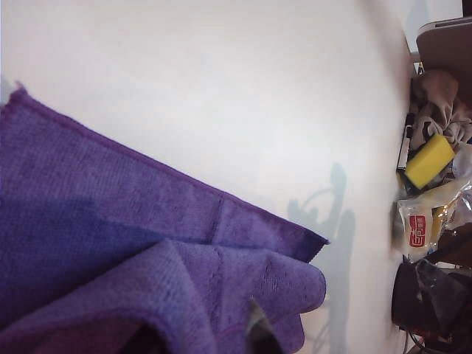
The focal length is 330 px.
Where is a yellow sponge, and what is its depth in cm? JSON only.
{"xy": [430, 161], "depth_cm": 70.1}
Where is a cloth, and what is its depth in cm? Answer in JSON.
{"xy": [110, 206], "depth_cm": 16.5}
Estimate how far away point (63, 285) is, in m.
0.148
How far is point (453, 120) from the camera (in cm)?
75.9
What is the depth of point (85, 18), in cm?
15.4
